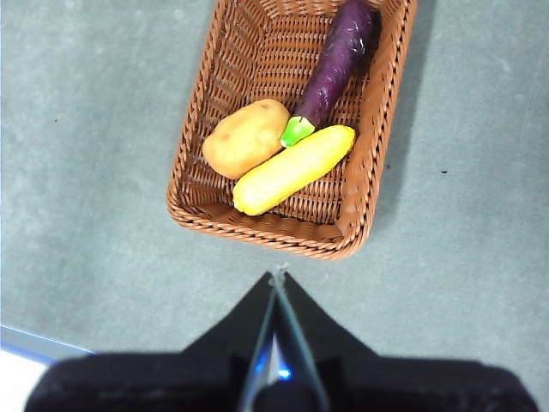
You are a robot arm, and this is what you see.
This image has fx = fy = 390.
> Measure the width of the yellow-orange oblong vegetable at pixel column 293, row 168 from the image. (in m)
0.039 m.
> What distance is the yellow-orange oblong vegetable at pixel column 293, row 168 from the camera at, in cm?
35.7 cm.
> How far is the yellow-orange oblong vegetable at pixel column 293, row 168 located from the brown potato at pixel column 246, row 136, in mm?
52 mm.
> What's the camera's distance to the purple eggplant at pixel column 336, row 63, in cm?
36.2 cm.
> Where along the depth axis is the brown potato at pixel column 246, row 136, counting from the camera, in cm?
35.1 cm.
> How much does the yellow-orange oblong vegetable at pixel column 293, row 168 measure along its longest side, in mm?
133 mm.
